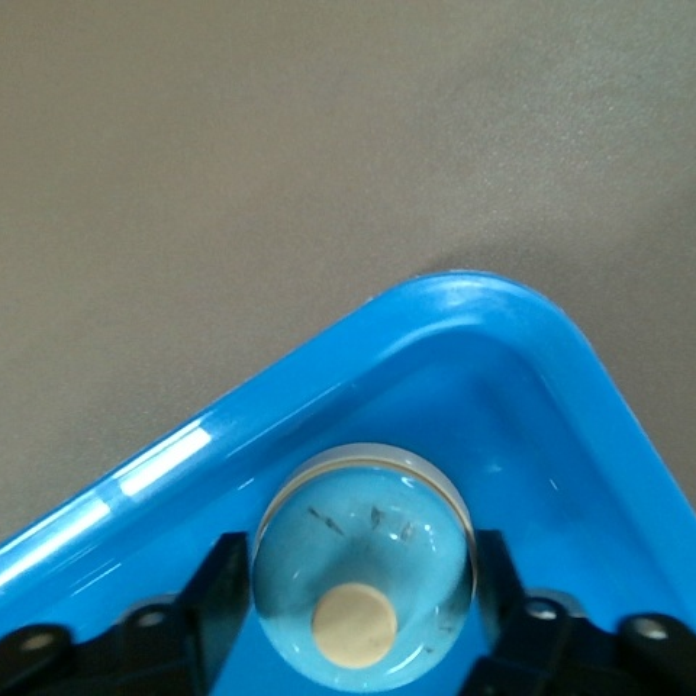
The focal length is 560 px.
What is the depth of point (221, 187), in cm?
16.7
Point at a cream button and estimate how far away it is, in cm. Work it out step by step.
Pixel: (354, 624)
Opposite edges: (312, 625), (396, 625)
Size in pixels = 396 − 312 = 84 px
True size ≈ 1.9 cm
Depth = focal length × true size / size in pixels = 560 × 1.9 / 84 = 12.7 cm
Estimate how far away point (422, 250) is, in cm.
16.7
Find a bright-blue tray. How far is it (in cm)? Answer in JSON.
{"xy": [460, 369], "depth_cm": 16.1}
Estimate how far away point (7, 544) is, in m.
0.14
